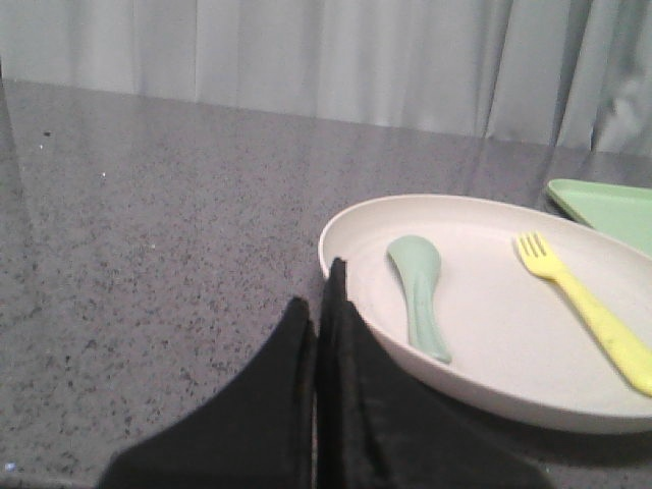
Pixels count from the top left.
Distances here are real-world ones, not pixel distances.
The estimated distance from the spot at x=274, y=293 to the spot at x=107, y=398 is 11.0 cm.
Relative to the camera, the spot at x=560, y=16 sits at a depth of 70.1 cm.
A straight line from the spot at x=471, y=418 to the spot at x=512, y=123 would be 62.8 cm long.
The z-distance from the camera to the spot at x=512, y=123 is 76.1 cm.
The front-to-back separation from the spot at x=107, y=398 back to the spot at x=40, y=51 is 52.1 cm.
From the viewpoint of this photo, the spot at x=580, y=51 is 71.9 cm away.
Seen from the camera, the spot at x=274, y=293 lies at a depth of 29.6 cm.
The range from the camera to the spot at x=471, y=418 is 22.0 cm.
